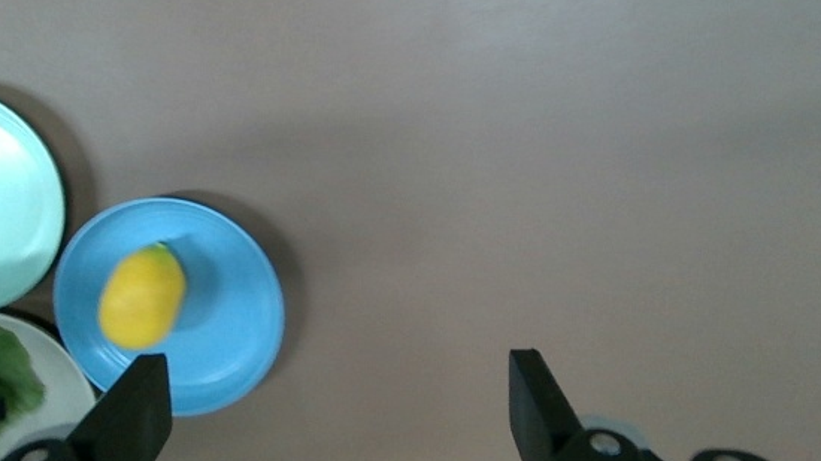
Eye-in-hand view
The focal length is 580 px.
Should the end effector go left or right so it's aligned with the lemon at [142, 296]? left
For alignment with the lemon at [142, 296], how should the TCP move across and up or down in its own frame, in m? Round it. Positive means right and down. -0.18, 0.09
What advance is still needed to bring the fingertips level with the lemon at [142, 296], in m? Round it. 0.29
